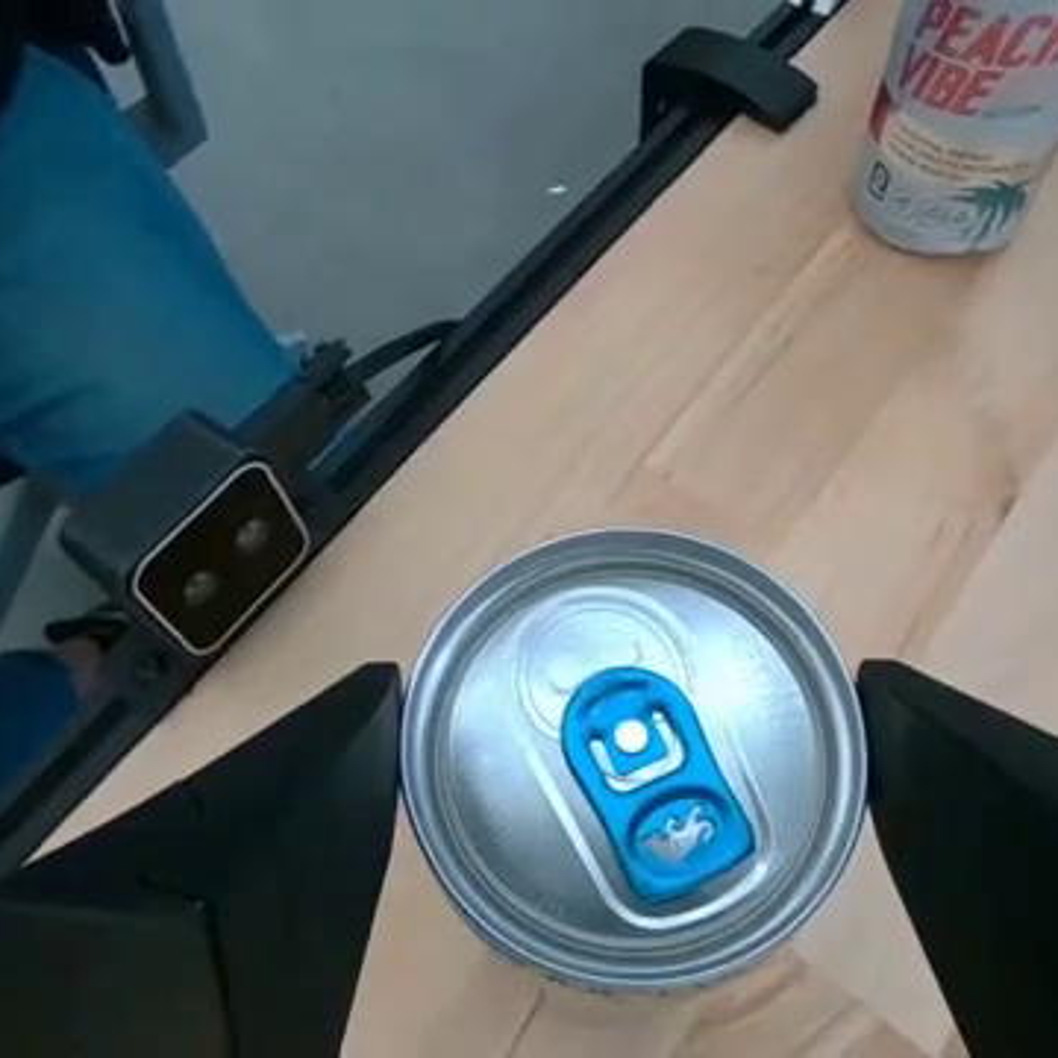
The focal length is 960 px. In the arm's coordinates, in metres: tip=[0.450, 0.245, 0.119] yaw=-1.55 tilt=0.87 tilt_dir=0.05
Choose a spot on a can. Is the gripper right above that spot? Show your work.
Can: at (633, 730)
Going straight down, the gripper lands at: (643, 695)
Offset right in the picture ≈ -0.001 m
Offset up in the picture ≈ -0.005 m
Picture right, in the arm's axes = (cos(yaw), sin(yaw)) = (cos(-1.55), sin(-1.55)) = (0.021, -1.000)
Picture up, in the arm's axes = (-sin(yaw), cos(yaw)) = (1.000, 0.021)
Move = offset right × picture right + offset up × picture up = -0.001 × (0.021, -1.000) + (-0.005) × (1.000, 0.021) = (-0.005, 0.001) m
Goal = tip + move = (0.450, 0.245) + (-0.005, 0.001) = (0.445, 0.246) m
Length of the move = √((-0.005)² + 0.001²) = 0.005 m
Lined up (within 0.02 m)? 0.005 < 0.02, so yes
